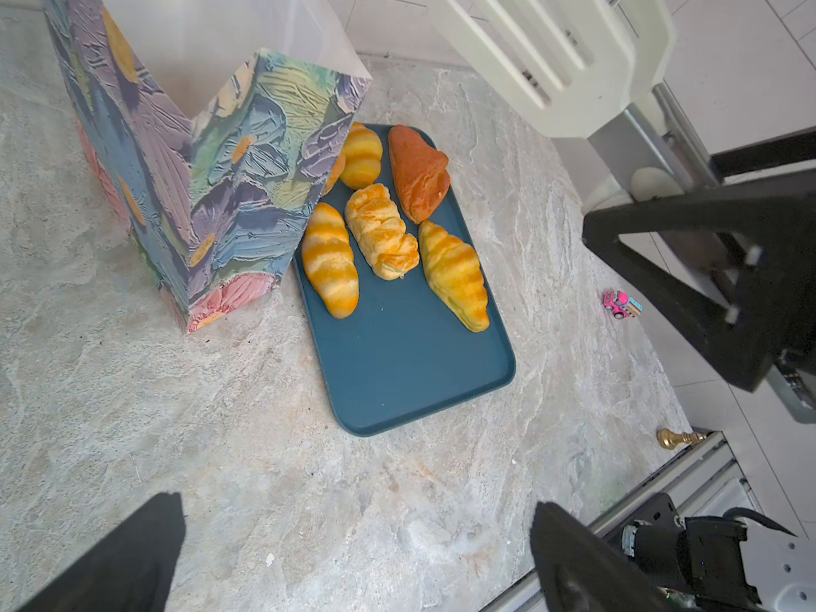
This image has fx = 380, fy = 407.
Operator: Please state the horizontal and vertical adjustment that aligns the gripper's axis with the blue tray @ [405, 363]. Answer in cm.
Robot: 5.9 right, 18.6 down
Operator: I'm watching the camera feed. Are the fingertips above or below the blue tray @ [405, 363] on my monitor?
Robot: below
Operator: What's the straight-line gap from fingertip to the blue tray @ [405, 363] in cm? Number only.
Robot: 36.6
